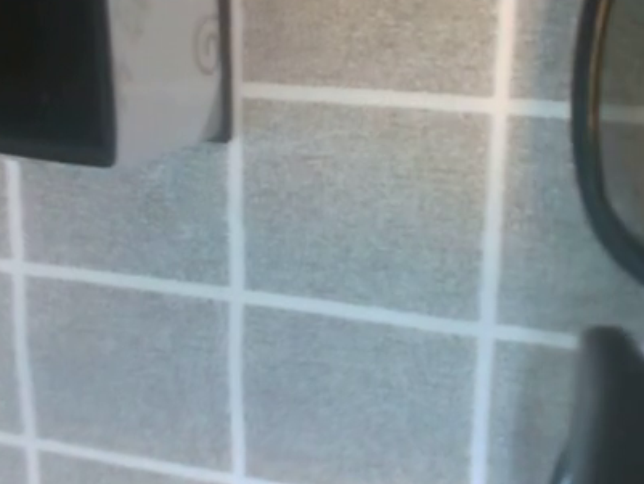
What is the distance between the camera and the surface at (611,100)?
That's 15 cm.

depth from camera for the surface at (440,285)
It's about 17 cm away.

Compute the depth of the surface at (37,336) in camera coordinates.
The surface at (37,336) sits about 20 cm away.

Estimate the distance from the camera to the surface at (322,159).
Depth: 17 cm.

Give me the range from the camera to the surface at (179,5).
16 cm or so.

